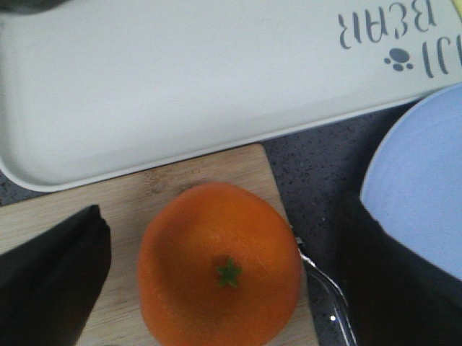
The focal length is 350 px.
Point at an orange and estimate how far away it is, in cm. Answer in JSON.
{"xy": [219, 261], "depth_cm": 14.0}
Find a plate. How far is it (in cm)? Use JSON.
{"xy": [411, 191], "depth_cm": 22.5}
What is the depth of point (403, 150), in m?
0.22
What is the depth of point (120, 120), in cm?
22.8
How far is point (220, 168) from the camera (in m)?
0.21
